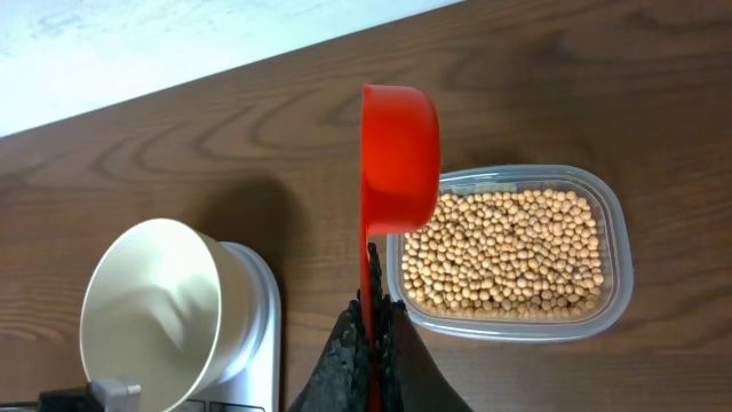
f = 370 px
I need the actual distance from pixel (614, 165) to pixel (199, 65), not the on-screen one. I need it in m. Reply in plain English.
The vector from pixel (614, 165) to pixel (199, 65) has a length of 0.494 m.
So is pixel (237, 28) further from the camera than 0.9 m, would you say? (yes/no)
no
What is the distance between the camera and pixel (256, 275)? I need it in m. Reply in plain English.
The z-distance from the camera to pixel (256, 275) is 0.377 m.
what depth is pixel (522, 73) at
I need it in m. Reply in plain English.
Pixel (522, 73) lies at roughly 0.357 m from the camera.
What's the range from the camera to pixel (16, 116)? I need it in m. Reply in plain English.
Seen from the camera, pixel (16, 116) lies at a depth of 0.617 m.
